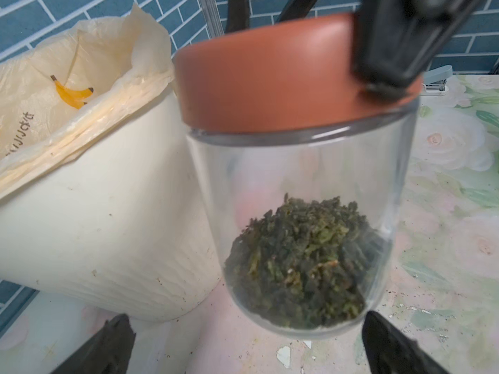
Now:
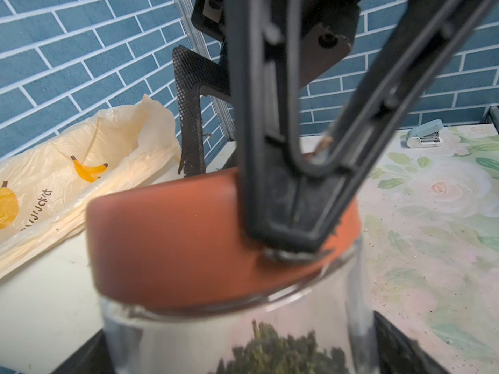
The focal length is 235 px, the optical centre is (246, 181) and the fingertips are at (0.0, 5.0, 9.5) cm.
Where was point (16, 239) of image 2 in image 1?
[8, 162]
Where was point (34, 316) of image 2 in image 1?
[37, 238]
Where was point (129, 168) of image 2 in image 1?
[125, 92]
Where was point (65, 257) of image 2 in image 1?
[62, 183]
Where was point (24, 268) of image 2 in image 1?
[20, 193]
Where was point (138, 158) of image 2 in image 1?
[133, 81]
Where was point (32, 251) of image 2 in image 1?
[27, 175]
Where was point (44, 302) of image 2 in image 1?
[45, 225]
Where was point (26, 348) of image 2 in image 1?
[31, 266]
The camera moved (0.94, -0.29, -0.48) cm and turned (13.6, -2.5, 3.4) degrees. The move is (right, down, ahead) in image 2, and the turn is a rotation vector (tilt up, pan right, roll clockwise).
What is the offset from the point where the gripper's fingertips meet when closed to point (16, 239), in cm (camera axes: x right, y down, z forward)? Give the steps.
Same point in image 1: (8, 162)
Lens distortion: small
With the camera's turn undone = (8, 162) rotated by (-13.6, 2.5, -3.4) degrees = (25, 231)
Shift in x = 25 − 16 = 9 px, too small to triangulate
Depth ≈ 13.0 cm
Right of the camera ≈ -12.7 cm
Down from the camera ≈ 2.9 cm
Offset = (right, down, depth) − fingertips = (-12.7, 2.9, 13.0) − (0.0, 5.0, 9.5) = (-12.7, -2.1, 3.5) cm
Between the fingers? no
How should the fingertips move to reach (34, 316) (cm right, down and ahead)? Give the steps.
Same point in image 1: (37, 238)
Lens distortion: small
With the camera's turn undone = (37, 238) rotated by (-13.6, 2.5, -3.4) degrees = (41, 312)
Shift in x = 41 − 34 = 7 px, too small to triangulate
Depth ≈ 14.5 cm
Right of the camera ≈ -13.1 cm
Down from the camera ≈ 7.8 cm
Offset = (right, down, depth) − fingertips = (-13.1, 7.8, 14.5) − (0.0, 5.0, 9.5) = (-13.1, 2.8, 5.0) cm
Between the fingers? no
